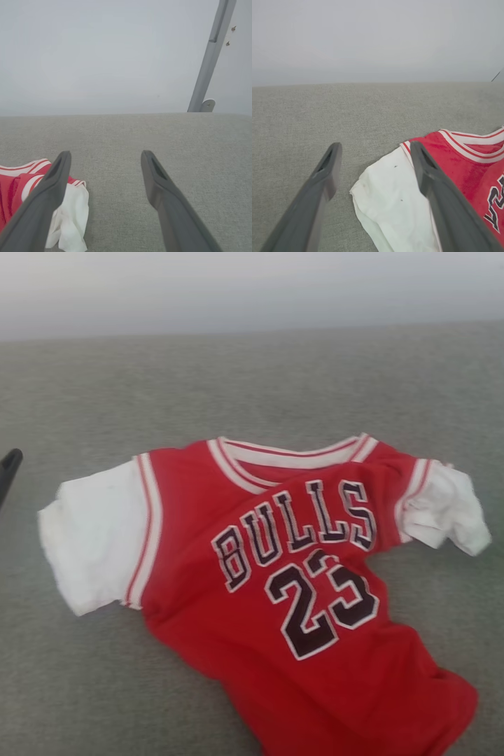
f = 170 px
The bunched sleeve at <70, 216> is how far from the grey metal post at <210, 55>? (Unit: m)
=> Approx. 0.563 m.
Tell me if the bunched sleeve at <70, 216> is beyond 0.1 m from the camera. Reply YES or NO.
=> YES.
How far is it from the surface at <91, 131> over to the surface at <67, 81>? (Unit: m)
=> Approx. 0.236 m.
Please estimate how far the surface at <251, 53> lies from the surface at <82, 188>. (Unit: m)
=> Approx. 0.617 m.
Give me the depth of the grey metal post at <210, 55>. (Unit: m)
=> Approx. 0.546 m.
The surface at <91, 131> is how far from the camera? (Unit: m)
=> Approx. 0.362 m.
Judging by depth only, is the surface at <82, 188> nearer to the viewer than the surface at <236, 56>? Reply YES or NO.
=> YES.
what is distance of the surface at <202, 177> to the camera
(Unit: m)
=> Approx. 0.291 m.
